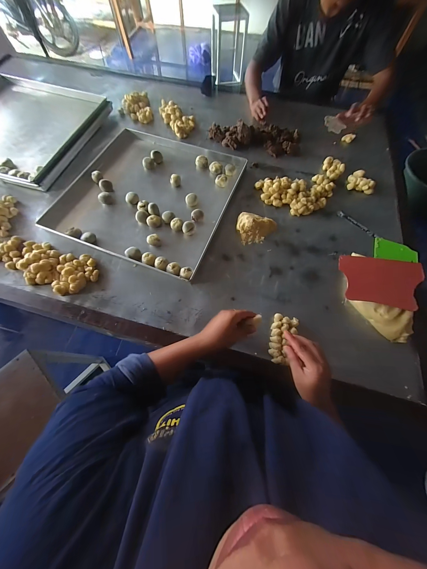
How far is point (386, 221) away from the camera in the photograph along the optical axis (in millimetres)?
715

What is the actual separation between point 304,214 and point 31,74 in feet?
5.21

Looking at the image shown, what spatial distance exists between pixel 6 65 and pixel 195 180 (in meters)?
1.27

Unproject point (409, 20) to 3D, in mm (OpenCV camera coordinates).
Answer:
(1339, -1798, 1367)

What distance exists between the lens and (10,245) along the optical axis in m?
0.58

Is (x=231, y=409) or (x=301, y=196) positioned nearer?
(x=231, y=409)

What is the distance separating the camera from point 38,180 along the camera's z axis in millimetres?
660

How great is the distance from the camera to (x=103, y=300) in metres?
0.53

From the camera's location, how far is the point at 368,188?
67.5 centimetres

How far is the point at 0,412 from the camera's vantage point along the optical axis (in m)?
0.61

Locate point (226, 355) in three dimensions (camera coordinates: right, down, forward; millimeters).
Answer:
(27, 155, 436)

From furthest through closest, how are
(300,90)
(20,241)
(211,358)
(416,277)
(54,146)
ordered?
(300,90) → (54,146) → (20,241) → (416,277) → (211,358)

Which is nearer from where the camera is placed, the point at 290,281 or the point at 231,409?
the point at 231,409

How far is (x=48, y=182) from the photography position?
0.67 m

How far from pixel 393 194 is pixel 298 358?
2.349ft

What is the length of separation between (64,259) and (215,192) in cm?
51.0

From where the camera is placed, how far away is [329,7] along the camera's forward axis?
2.460 ft

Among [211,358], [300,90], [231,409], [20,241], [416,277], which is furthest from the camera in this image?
[300,90]

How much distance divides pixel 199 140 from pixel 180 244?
47.9 centimetres

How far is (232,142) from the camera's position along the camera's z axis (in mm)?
771

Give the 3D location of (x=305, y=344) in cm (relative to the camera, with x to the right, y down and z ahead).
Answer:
(18.0, 11.8, 39.2)

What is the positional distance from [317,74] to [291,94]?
0.13 m

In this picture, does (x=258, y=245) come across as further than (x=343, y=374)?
Yes
